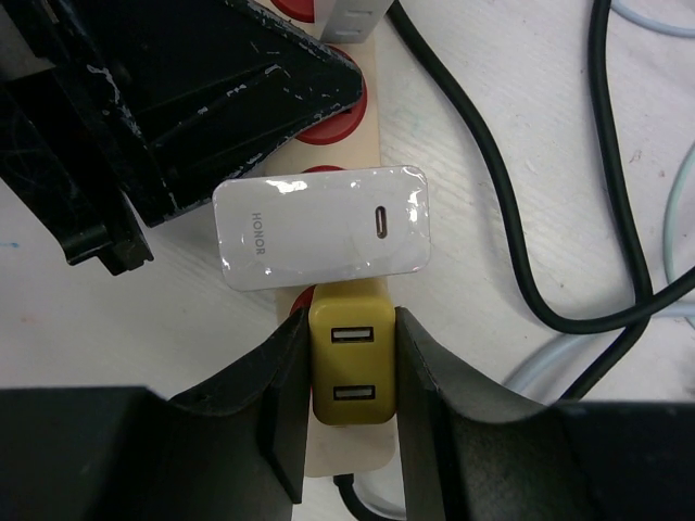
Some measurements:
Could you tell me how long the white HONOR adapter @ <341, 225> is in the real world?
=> It's about 5.5 centimetres long.
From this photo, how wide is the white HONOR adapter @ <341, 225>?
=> It's about 2.8 centimetres across.
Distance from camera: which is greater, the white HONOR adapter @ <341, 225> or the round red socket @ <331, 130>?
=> The farther one is the round red socket.
